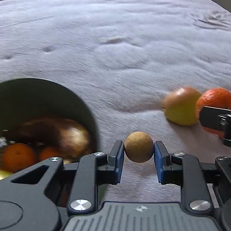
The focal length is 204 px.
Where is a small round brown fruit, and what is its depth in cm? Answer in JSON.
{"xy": [138, 146], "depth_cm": 13.7}
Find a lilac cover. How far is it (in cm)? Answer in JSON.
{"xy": [112, 25], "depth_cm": 58.3}
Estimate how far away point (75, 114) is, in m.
0.242
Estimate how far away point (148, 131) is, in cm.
31.6
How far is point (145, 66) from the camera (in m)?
0.443
